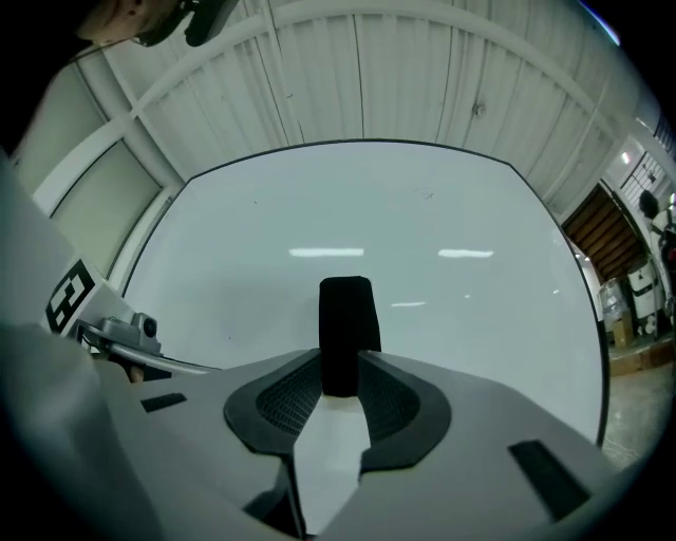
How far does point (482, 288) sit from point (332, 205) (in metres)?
0.26

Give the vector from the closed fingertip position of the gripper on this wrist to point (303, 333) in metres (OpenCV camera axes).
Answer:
(-0.033, 0.020, 0.063)

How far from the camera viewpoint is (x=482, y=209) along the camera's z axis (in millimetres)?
242

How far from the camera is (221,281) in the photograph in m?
0.21

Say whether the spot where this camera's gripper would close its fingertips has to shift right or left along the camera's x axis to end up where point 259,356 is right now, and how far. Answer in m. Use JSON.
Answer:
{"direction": "left", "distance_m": 0.085}

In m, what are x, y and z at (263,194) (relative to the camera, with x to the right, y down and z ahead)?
(-0.160, -0.155, 0.301)

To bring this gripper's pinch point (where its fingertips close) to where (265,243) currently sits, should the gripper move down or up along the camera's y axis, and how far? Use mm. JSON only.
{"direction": "up", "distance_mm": 92}

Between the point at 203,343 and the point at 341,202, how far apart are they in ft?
1.00

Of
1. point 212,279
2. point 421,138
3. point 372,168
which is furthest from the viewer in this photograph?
point 421,138

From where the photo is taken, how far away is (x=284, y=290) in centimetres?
19.6

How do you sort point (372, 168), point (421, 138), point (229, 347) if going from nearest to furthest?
point (229, 347) < point (372, 168) < point (421, 138)

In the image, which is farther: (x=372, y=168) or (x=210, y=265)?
(x=372, y=168)

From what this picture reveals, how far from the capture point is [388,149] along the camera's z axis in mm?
366

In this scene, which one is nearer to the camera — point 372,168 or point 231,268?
point 231,268

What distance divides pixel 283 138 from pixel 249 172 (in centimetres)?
145.6

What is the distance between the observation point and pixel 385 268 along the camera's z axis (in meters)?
0.20

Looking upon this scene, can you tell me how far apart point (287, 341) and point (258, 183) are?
0.35m

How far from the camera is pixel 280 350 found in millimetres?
161

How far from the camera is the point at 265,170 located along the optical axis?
35.5 cm

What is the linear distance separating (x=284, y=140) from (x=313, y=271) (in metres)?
1.80

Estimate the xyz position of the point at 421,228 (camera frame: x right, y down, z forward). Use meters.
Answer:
(0.128, -0.061, 0.226)

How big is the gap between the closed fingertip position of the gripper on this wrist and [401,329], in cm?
9.5

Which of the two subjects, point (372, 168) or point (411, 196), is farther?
point (372, 168)

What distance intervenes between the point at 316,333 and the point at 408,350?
101 millimetres

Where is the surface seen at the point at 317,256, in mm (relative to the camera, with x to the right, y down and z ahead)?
(-30, -16, 216)

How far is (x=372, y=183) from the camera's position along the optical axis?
0.945 feet

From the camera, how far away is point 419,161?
0.33m
